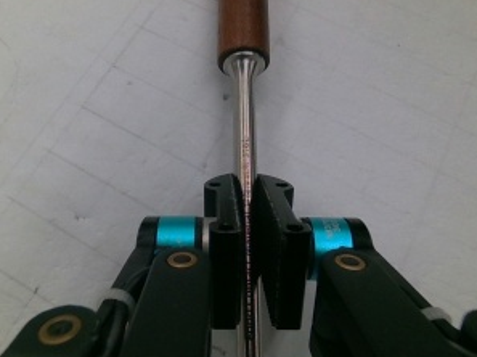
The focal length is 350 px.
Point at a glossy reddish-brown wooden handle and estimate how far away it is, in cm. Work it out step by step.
Position in the image: (243, 32)
Endpoints: (219, 34), (269, 34)
Span in pixels = 269 − 219 = 50 px
Real span ≈ 1.4 cm
Depth = focal length × real span ÷ span in pixels = 350 × 1.4 ÷ 50 = 9.8 cm
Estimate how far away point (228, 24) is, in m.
0.100
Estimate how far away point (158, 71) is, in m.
0.127
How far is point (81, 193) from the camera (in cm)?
11.2
